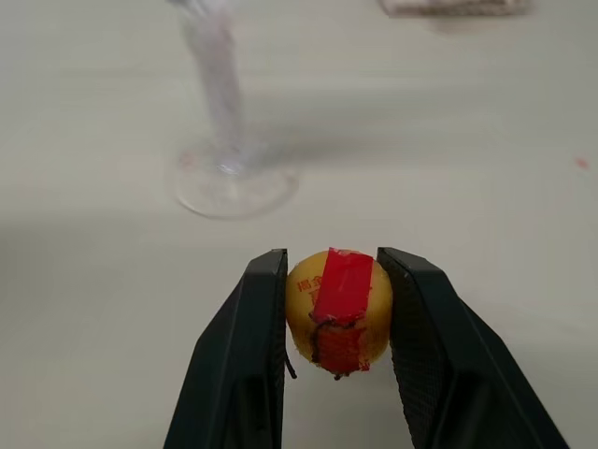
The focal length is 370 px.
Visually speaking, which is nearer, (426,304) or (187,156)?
(426,304)

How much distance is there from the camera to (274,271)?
0.254 ft

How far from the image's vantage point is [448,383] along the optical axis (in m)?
0.061

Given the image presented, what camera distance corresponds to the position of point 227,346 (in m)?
0.063

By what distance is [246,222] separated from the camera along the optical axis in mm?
184

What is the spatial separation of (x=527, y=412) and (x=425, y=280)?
27 millimetres

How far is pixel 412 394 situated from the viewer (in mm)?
72

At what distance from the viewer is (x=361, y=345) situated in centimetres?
7.8

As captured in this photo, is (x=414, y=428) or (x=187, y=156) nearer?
(x=414, y=428)

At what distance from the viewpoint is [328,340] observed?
0.255 feet

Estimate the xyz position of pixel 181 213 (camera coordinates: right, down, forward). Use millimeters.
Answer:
(-58, -7, 187)

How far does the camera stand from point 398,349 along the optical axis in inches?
3.11

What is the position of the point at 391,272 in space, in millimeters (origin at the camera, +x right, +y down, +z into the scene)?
(22, 10, 85)

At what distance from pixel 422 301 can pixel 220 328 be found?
3.8 cm

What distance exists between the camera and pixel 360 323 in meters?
0.076

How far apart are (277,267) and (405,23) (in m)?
0.337

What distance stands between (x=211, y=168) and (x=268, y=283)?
0.479ft

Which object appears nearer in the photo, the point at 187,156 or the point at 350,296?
the point at 350,296

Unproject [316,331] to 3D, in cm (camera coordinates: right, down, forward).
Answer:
(0.5, 2.2, 7.7)

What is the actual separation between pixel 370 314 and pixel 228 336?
0.030m
